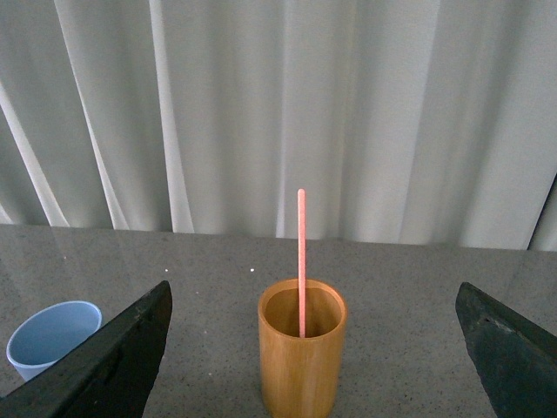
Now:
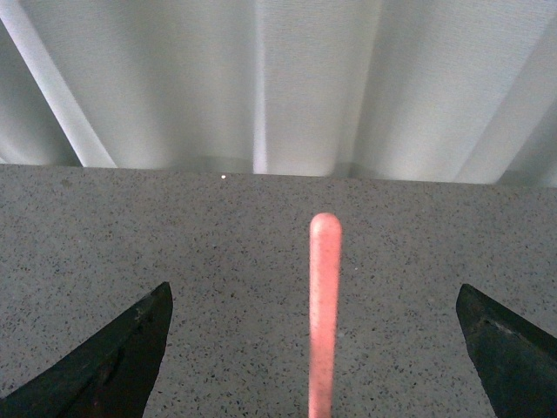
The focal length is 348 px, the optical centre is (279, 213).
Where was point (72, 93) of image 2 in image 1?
[184, 187]
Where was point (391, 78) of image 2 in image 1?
[350, 181]
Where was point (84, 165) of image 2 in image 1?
[174, 231]
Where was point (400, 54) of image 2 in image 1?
[352, 168]
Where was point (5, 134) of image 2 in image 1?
[136, 212]
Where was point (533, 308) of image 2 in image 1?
[439, 301]
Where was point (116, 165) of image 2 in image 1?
[194, 230]
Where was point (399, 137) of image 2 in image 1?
[360, 213]
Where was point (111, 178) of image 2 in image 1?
[191, 238]
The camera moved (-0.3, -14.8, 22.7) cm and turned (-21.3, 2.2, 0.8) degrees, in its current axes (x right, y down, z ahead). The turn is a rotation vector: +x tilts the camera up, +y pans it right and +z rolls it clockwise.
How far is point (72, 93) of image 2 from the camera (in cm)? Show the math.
In image 1: (184, 187)
Lens distortion: small
Without the rotation = (184, 187) rotated by (21.3, -2.2, -0.8) degrees = (157, 47)
Disparity in x = 157 - 72 = 85 px
Pixels from centre = 157 - 279 = -122 px
Depth = (focal length * move right - pixels from centre * move ahead) / disparity = (348 * (-0.3) - (-122) * 22.7) / 85 = (-104.4 - (-2769.4)) / 85 = 2665 / 85 = 31.4 cm
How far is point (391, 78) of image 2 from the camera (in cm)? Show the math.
In image 1: (350, 181)
Lens distortion: small
Without the rotation = (350, 181) rotated by (21.3, -2.2, -0.8) degrees = (342, 39)
Disparity in x = 342 - 391 = -49 px
Pixels from centre = 342 - 279 = 63 px
Depth = (focal length * move right - pixels from centre * move ahead) / disparity = (348 * (-0.3) - 63 * 22.7) / (-49) = (-104.4 - 1430.1) / (-49) = -1534.5 / (-49) = 31.3 cm
